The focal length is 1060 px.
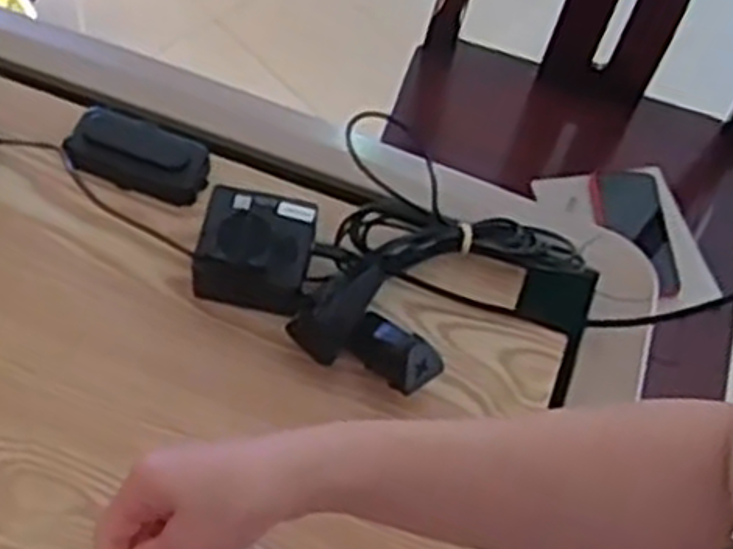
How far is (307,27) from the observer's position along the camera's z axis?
83.22 inches

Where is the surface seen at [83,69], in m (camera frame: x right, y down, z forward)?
(-0.227, -0.165, 0.834)

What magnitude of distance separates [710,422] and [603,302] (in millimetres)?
313

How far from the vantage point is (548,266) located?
2.538 ft

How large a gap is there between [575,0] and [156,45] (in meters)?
1.196

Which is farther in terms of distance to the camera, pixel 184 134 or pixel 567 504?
pixel 184 134

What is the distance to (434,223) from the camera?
0.767m

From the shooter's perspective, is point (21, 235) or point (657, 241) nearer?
point (21, 235)

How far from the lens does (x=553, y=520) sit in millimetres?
492

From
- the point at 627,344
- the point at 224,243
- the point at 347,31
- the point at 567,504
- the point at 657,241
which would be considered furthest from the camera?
the point at 347,31

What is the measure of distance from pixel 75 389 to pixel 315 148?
0.861ft

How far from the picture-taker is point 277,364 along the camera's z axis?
2.390ft

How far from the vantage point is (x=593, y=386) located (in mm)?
813

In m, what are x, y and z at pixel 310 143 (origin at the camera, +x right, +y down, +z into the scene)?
(-0.044, -0.102, 0.822)

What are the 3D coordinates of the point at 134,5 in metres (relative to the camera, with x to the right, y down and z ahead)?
(-0.495, -0.575, 2.224)

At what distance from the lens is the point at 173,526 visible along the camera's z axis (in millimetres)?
498

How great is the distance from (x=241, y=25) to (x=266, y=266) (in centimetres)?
135.5

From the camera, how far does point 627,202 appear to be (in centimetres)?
126.9

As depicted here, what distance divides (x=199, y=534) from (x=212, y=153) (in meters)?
0.382

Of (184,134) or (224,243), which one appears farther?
(184,134)

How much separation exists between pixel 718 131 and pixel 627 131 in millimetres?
107

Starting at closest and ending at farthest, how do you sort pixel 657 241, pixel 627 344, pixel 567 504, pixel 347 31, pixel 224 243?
pixel 567 504 < pixel 224 243 < pixel 627 344 < pixel 657 241 < pixel 347 31

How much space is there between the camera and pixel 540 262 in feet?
2.543
